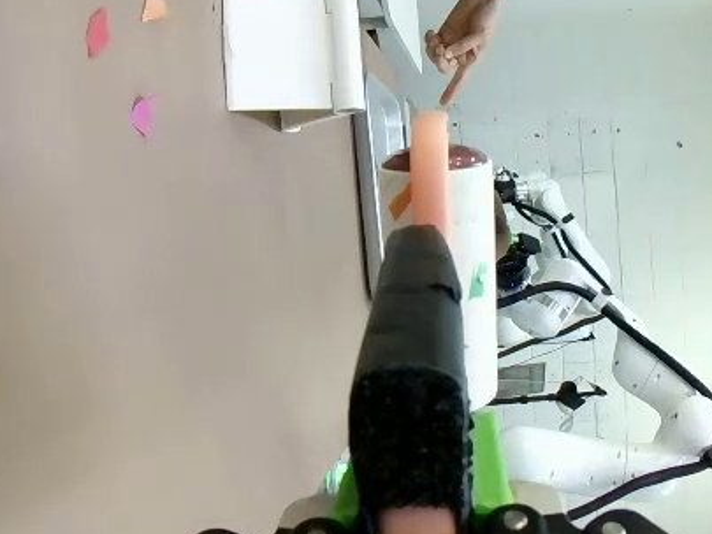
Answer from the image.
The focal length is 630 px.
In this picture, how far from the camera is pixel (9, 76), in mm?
241 mm

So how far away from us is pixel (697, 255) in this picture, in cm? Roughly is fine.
366 cm

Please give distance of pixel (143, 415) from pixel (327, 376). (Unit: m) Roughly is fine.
0.37 m

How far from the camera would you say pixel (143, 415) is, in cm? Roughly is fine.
33 cm

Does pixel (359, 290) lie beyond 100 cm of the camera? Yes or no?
no

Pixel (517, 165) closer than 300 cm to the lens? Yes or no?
no

